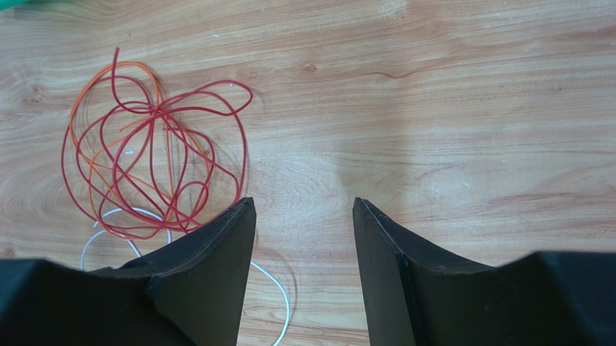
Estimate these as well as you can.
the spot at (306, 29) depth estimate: 21.9 centimetres
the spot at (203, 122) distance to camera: 24.9 centimetres
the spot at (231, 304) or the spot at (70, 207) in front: the spot at (231, 304)
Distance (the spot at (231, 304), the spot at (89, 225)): 26.2 centimetres
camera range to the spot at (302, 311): 23.8 centimetres
